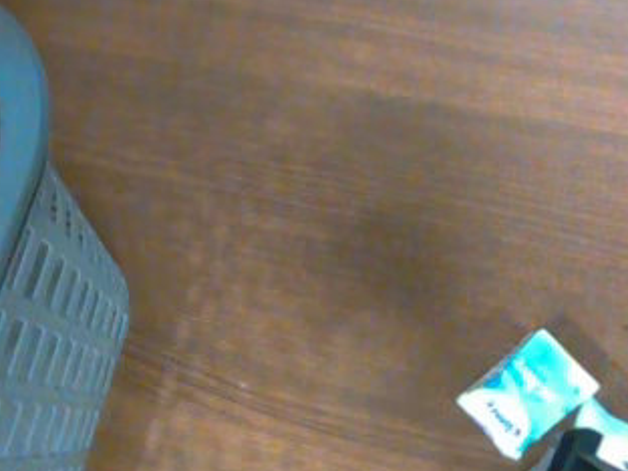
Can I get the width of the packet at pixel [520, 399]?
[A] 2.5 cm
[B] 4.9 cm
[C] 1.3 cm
B
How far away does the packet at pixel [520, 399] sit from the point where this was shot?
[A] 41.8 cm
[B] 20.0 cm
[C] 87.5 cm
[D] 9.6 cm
A
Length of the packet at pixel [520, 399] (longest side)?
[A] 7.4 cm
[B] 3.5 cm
A
